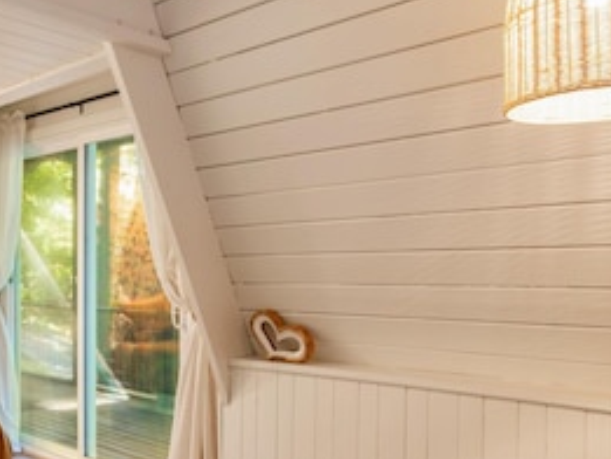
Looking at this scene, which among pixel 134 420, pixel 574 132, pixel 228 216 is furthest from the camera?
pixel 134 420

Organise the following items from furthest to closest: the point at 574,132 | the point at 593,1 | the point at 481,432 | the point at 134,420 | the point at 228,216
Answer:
the point at 134,420
the point at 228,216
the point at 481,432
the point at 574,132
the point at 593,1

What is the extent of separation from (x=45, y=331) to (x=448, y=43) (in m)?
3.15

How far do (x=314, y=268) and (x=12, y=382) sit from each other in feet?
8.19

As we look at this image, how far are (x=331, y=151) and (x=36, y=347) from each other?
2769 millimetres

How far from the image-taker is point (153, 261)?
3396 mm

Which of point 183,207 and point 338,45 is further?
point 183,207

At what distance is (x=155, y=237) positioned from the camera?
318cm

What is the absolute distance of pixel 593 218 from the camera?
2039 millimetres

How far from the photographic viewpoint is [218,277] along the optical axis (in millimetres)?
2861

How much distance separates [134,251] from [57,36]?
156 centimetres

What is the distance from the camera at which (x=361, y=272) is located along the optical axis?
255cm

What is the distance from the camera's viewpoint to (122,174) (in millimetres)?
3716

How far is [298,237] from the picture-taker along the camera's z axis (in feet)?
8.52

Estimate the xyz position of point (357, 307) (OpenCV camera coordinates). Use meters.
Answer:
(0.18, 0.31, 2.66)

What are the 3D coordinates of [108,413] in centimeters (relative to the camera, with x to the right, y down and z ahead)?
(-116, 108, 377)

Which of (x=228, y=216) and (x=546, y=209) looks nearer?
(x=546, y=209)

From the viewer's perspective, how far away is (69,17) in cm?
215

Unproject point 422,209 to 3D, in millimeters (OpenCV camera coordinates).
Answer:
(347, -55, 2276)

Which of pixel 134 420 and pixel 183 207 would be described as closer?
pixel 183 207

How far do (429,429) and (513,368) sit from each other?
34 cm

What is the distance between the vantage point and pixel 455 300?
2.41 meters

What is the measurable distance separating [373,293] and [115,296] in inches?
70.3
